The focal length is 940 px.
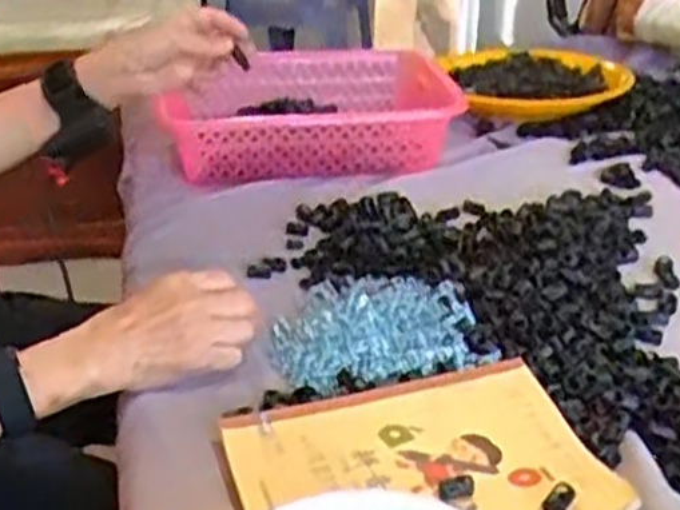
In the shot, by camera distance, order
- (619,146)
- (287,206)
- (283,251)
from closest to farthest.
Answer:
1. (283,251)
2. (287,206)
3. (619,146)

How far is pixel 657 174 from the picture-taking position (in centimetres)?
92.9

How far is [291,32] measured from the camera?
228.7 centimetres

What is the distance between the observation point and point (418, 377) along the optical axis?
2.034 feet

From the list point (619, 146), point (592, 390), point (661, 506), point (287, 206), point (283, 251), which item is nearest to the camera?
point (661, 506)

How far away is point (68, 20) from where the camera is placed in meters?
1.566

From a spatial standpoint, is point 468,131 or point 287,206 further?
point 468,131

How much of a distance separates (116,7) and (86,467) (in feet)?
3.535

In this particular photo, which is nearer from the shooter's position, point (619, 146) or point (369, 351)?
point (369, 351)

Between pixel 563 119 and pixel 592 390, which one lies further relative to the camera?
pixel 563 119

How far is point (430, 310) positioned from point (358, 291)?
0.212 feet

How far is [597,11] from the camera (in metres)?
1.364

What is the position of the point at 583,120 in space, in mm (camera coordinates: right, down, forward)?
(266, -147, 1039)

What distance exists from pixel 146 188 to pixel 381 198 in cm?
23.5

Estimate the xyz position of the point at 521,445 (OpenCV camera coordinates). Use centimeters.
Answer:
(11.0, 11.5, 57.2)

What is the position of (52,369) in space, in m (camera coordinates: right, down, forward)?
(-0.187, 0.074, 0.607)

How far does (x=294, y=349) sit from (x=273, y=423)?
0.082m

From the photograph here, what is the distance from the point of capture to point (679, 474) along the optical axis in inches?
21.72

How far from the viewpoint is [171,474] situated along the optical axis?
565mm

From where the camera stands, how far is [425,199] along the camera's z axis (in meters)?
0.859

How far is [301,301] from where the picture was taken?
72.9 centimetres

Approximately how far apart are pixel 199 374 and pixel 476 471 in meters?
0.199

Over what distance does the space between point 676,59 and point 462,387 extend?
734mm
